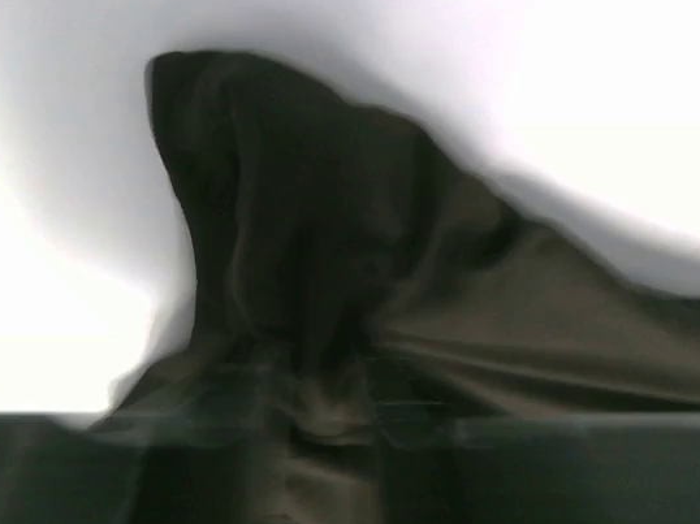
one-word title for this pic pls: Fabric
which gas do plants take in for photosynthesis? carbon dioxide
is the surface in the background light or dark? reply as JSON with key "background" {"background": "light"}
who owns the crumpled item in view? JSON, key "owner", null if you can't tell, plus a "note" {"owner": null, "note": "can't tell the owner from the photo"}
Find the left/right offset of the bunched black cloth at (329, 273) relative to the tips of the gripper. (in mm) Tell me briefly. Close to 4 millimetres to the right.
